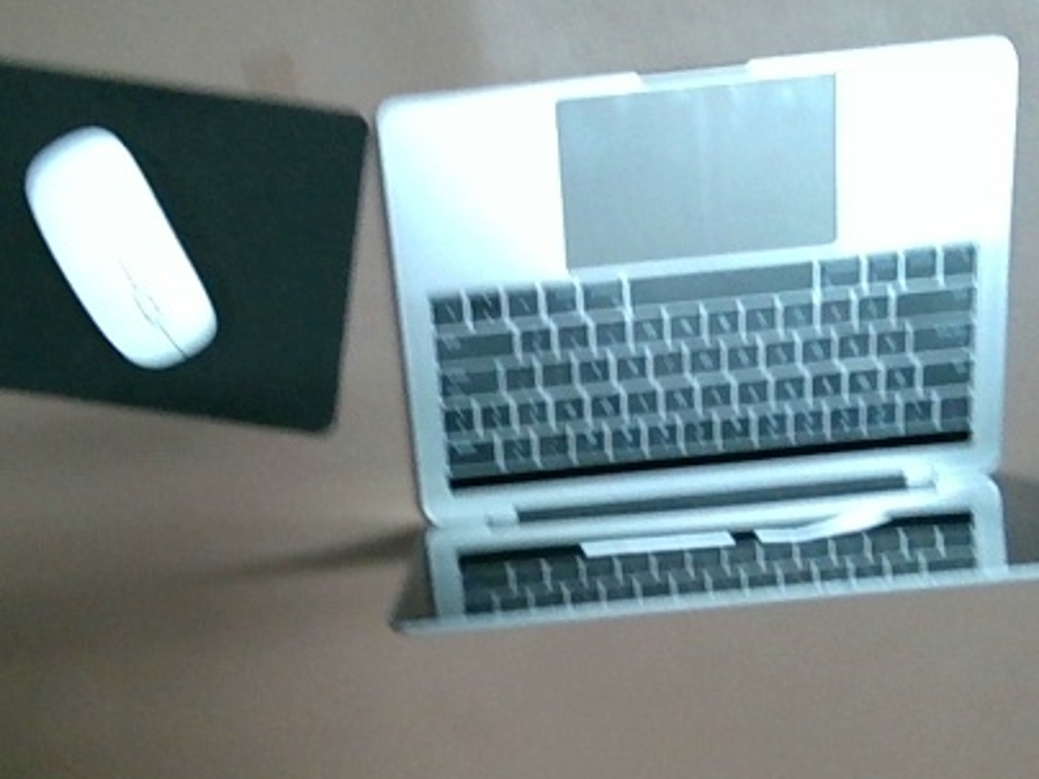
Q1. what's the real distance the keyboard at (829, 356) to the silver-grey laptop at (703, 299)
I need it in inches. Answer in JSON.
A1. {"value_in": 2.8}

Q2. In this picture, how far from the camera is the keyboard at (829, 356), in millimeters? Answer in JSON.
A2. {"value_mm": 504}

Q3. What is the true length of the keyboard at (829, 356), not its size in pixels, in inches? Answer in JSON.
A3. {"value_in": 10.7}

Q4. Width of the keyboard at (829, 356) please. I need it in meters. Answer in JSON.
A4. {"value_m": 0.097}

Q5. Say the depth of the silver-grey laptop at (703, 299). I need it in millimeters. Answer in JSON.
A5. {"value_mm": 497}

